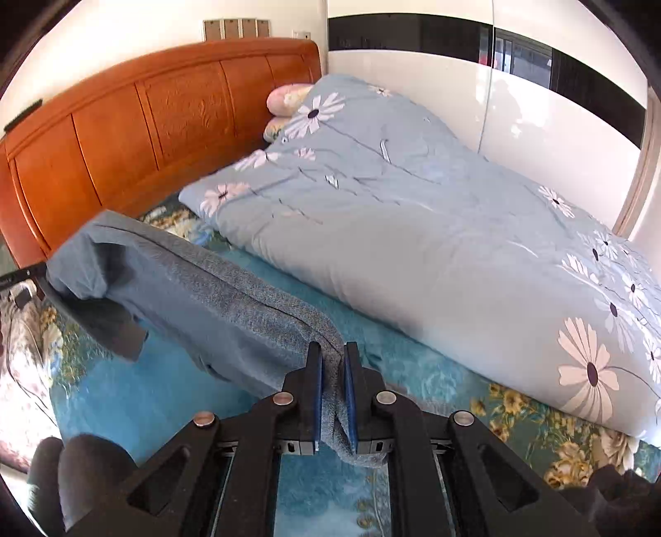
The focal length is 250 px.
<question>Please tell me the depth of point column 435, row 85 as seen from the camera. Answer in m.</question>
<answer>0.526</answer>
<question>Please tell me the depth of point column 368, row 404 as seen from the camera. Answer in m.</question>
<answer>0.076</answer>
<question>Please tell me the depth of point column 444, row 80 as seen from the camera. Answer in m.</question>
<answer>0.500</answer>
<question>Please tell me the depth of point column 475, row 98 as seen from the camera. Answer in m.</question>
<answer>0.483</answer>
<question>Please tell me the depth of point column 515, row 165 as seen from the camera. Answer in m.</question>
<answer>0.533</answer>
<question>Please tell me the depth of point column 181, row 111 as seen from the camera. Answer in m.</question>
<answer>0.518</answer>
